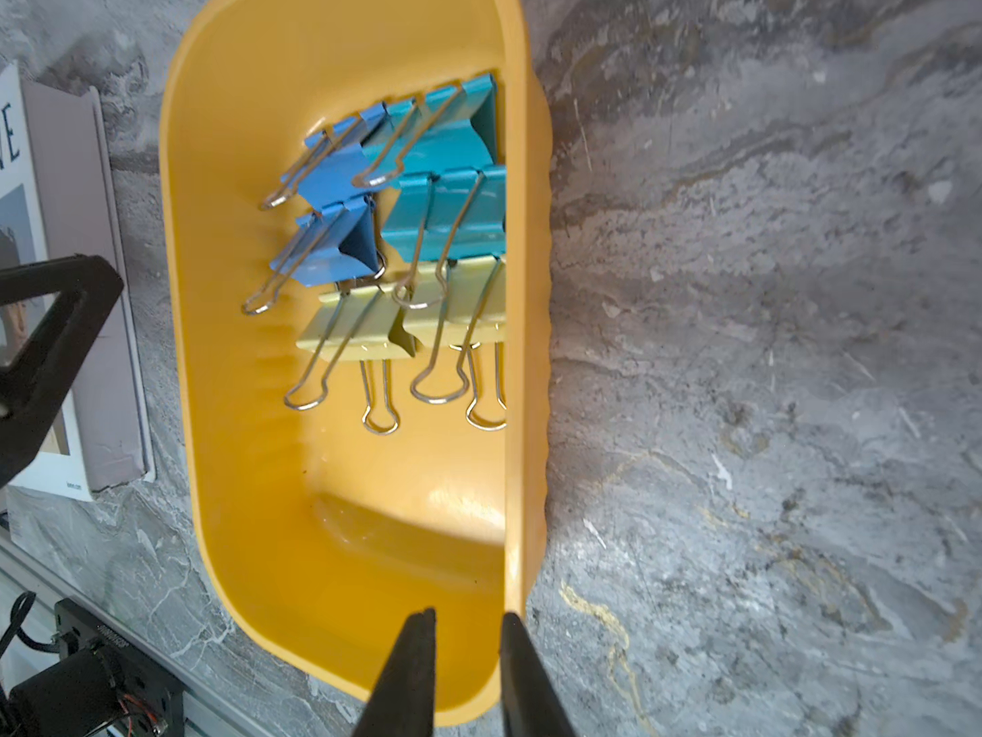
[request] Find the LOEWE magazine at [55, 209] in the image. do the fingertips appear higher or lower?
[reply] lower
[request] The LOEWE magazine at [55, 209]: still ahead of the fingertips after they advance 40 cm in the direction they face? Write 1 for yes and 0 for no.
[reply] 0
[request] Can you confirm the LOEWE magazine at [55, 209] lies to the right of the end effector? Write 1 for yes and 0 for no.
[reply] 0
